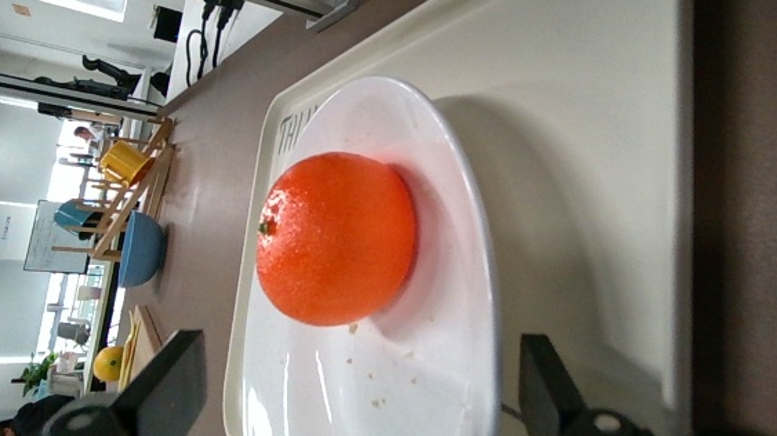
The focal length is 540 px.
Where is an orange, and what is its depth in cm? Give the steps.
Position in the image: (337, 224)
Edges: (336, 152), (336, 324)
Apparent span = 324 - 152 = 172 px
Physical span ~ 7.0 cm
Depth = focal length * physical span / apparent span = 540 * 7.0 / 172 = 22.0 cm
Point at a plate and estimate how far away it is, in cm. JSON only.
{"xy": [387, 396], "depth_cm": 22.8}
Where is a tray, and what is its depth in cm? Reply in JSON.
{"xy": [552, 58], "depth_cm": 19.0}
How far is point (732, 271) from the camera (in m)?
0.13
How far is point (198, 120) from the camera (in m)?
0.85
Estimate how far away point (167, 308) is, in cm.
78.7
